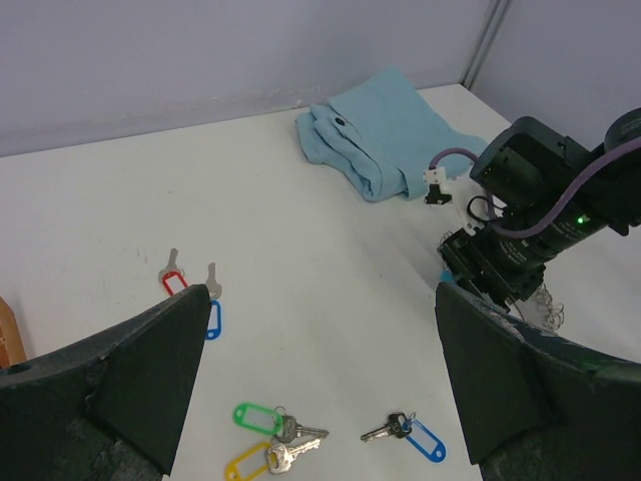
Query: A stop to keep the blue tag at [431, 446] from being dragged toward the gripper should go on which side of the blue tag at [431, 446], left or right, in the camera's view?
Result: left
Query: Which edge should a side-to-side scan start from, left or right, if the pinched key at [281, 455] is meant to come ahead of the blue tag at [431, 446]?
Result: left
